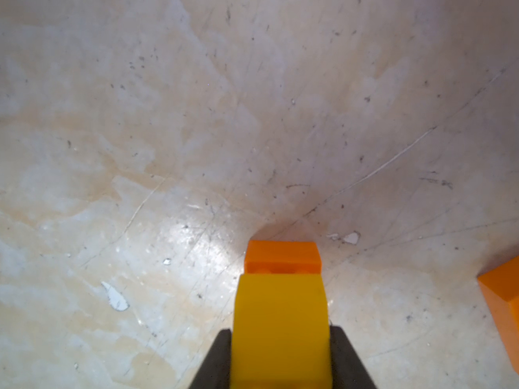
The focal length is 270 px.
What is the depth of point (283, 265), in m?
0.108
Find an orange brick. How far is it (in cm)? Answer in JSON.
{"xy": [281, 254], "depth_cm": 11.2}
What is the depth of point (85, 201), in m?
0.119
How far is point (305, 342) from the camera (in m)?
0.083
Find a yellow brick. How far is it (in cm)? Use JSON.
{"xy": [279, 335], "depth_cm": 8.3}
